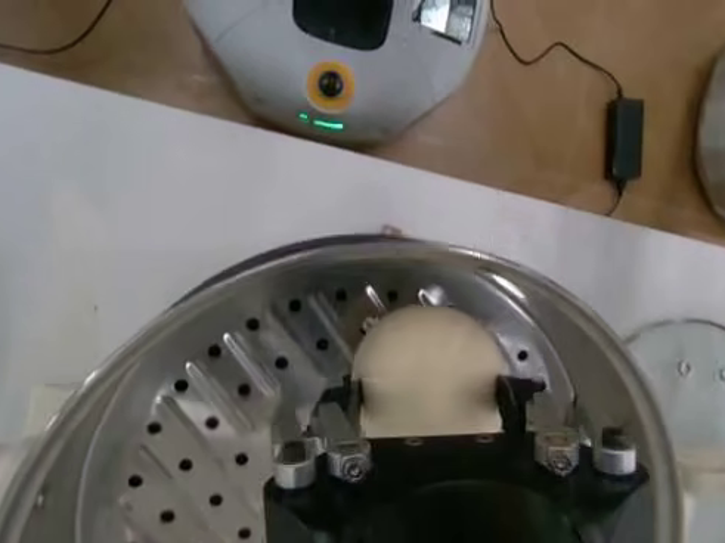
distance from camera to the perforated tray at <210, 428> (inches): 10
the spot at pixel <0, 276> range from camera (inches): 15
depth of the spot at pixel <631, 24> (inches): 50
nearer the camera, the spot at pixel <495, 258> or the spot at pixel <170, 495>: spot at pixel <495, 258>
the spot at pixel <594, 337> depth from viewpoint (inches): 8
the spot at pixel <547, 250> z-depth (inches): 18
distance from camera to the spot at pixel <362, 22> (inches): 34
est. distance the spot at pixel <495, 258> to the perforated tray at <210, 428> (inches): 7
